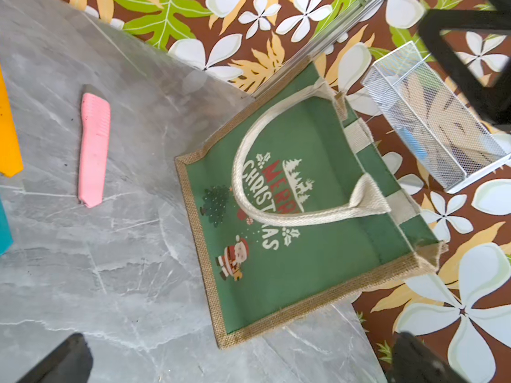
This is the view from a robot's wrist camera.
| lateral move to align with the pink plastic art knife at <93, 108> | 17.6 cm to the left. |
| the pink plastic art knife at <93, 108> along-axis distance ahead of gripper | 30.5 cm. |
